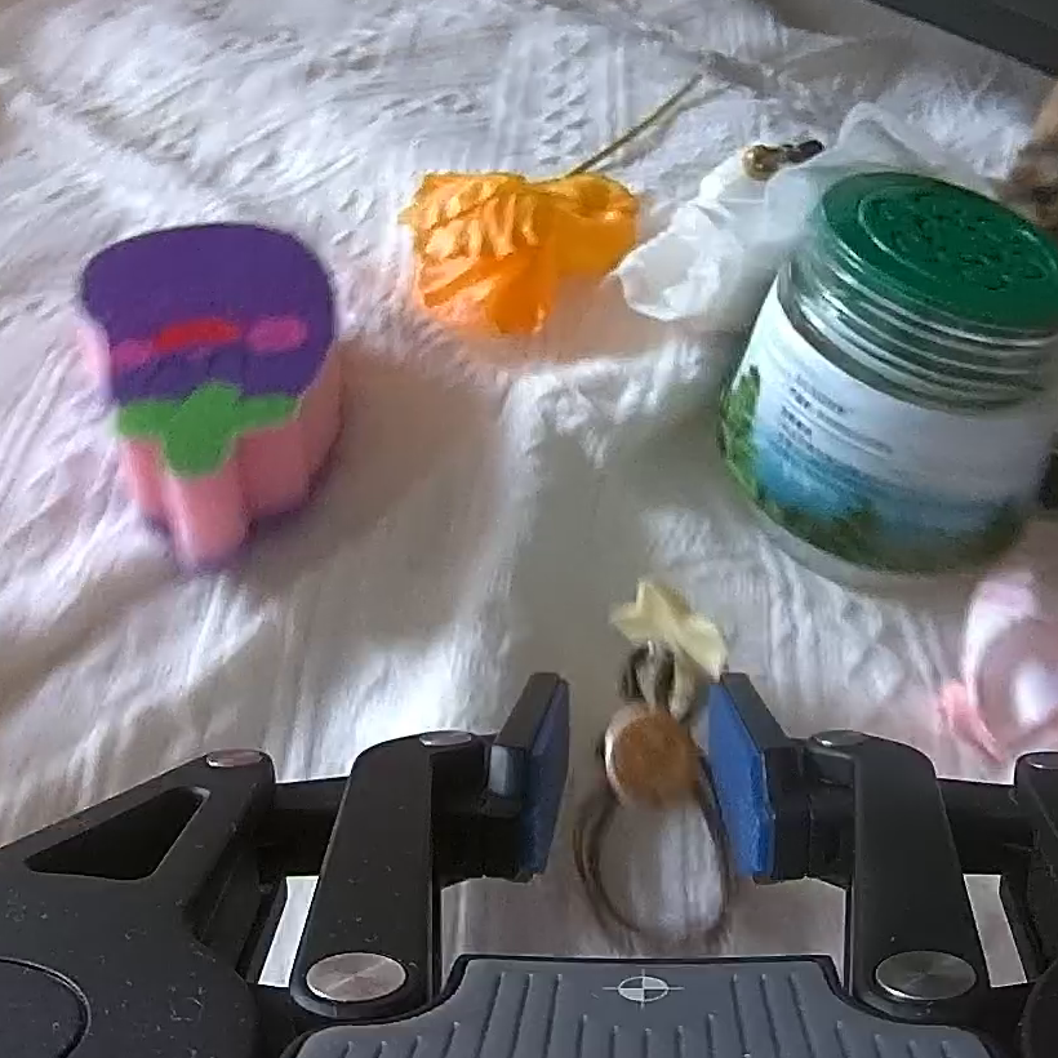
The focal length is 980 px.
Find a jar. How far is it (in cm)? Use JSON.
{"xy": [890, 407], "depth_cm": 20.1}
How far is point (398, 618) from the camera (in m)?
0.204
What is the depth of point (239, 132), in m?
0.329
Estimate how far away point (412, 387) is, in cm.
25.8
